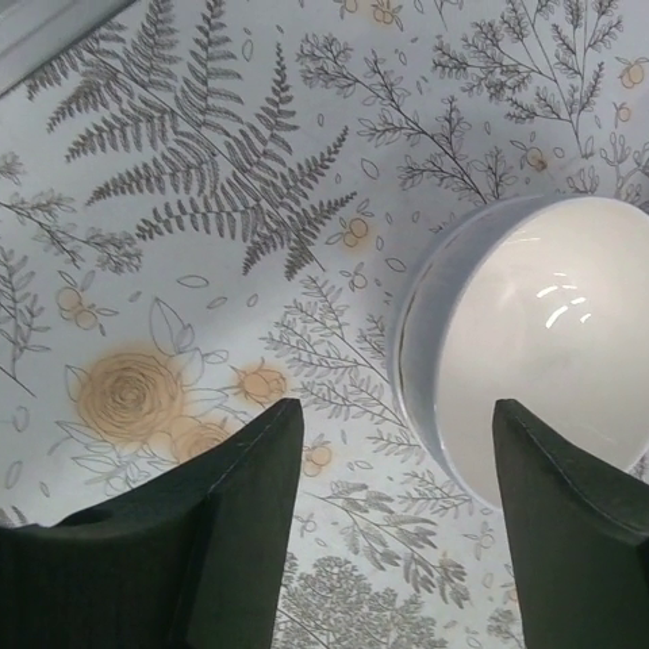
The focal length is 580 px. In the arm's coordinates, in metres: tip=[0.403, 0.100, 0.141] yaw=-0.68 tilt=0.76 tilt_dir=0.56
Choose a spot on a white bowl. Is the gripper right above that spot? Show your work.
White bowl: pixel (544, 323)
Going straight down, the gripper lands at: (322, 328)
Gap right in the image ~ 0.095 m
Gap up in the image ~ 0.003 m
Image right, in the arm's axes = (cos(yaw), sin(yaw)) = (cos(-0.68), sin(-0.68)) = (0.778, -0.629)
Image up, in the arm's axes = (-sin(yaw), cos(yaw)) = (0.629, 0.778)
Move = gap right * image right + gap up * image up = 0.095 * (0.778, -0.629) + 0.003 * (0.629, 0.778) = (0.076, -0.057) m
New position = tip + move = (0.403, 0.100) + (0.076, -0.057) = (0.479, 0.043) m
Distance to move = sqrt(0.076**2 + (-0.057)**2) = 0.095 m
Lined up (within 0.02 m)? 0.095 >= 0.02, so no
